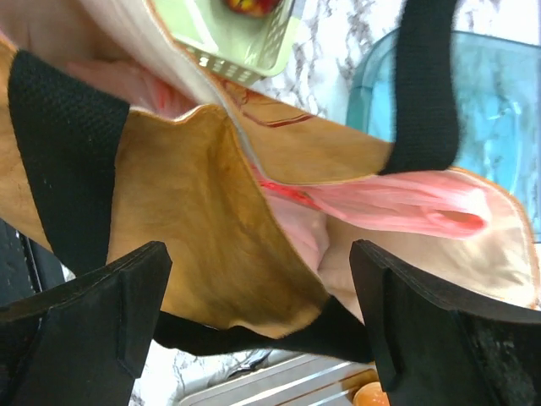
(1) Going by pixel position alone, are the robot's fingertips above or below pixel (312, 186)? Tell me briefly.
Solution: In the photo, the robot's fingertips are below pixel (312, 186).
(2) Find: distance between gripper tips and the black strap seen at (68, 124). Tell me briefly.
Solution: 8.7 centimetres in a straight line.
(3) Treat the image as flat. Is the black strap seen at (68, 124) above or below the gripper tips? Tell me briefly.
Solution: The black strap seen at (68, 124) appears above the gripper tips in the image.
